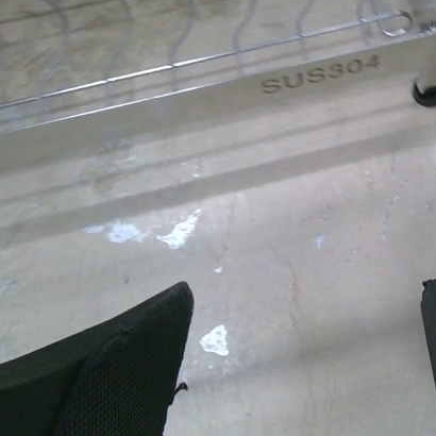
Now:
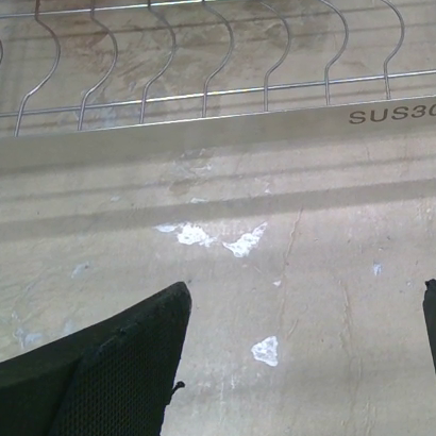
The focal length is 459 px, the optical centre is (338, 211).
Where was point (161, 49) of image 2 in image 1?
[62, 34]
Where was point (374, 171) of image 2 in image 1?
[307, 139]
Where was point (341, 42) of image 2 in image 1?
[252, 3]
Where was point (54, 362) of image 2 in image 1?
on the gripper
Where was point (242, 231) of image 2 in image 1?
[176, 221]
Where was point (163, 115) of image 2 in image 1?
[74, 107]
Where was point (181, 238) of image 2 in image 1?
[112, 237]
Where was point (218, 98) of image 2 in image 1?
[132, 81]
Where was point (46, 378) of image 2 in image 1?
on the gripper
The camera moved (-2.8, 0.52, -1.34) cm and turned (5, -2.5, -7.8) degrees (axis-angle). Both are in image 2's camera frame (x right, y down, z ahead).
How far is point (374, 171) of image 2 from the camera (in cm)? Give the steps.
Same point in image 1: (307, 139)
Lens distortion: small
Without the rotation = (307, 139) rotated by (-5, 2.5, 7.8) degrees = (334, 177)
Parallax in x = 334 - 374 = -40 px
Pixels from centre = 334 - 338 = -4 px
Depth = (focal length * move right - pixels from centre * move ahead) / parallax = (459 * (-2.8) - (-4) * (-1.34)) / (-40) = (-1285.2 - 5.36) / (-40) = -1290.56 / (-40) = 32.3 cm
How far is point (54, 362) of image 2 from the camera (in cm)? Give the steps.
Same point in image 1: it moves with the camera, so can't triangulate
Depth by eye ≈ 8.1 cm
